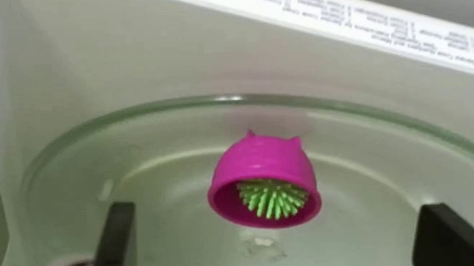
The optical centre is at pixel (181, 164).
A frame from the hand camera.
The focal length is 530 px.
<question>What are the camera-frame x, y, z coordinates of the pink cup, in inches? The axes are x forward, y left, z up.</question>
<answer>(10.8, -1.7, 0.1)</answer>
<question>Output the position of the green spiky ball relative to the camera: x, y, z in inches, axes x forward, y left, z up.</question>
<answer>(11.3, -2.1, -0.8)</answer>
